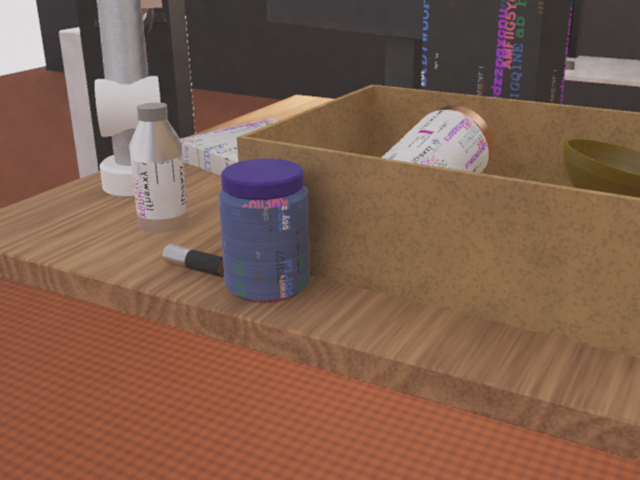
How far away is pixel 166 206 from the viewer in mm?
794

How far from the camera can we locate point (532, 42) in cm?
84.0

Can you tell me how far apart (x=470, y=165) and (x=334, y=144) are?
17.4 cm

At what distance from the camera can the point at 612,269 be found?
55.2cm

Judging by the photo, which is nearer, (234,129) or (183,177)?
(183,177)

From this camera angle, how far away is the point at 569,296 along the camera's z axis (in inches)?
22.69

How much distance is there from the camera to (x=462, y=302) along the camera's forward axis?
627 mm

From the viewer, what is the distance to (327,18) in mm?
1225

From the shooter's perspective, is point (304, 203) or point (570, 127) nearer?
point (304, 203)

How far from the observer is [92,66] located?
6.803 feet

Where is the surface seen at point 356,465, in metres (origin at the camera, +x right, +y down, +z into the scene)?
(0.073, 0.454, 1.546)

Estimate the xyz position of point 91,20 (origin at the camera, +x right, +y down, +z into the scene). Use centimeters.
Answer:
(-60.0, -57.7, 201.8)

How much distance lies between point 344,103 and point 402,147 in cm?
15.7

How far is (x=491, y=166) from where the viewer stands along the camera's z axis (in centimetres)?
84.7

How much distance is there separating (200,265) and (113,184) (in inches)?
9.98

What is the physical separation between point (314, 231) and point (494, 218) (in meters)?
0.169

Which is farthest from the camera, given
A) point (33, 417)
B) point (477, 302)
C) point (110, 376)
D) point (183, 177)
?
point (110, 376)
